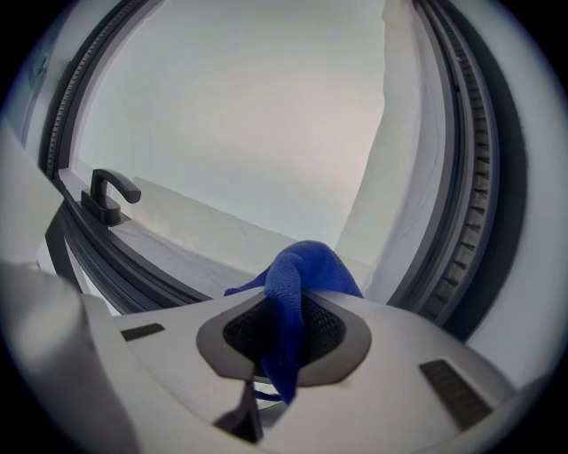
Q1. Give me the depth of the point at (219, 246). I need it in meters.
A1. The depth is 0.127 meters.

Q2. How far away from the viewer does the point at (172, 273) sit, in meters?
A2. Close to 0.093 meters.

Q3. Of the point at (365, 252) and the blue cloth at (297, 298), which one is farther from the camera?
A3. That's the point at (365, 252).

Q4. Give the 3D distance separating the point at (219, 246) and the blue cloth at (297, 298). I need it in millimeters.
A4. Around 91 millimeters, point to point.

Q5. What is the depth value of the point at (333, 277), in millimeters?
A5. Roughly 101 millimeters from the viewpoint.

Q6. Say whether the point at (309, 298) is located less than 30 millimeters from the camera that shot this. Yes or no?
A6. no

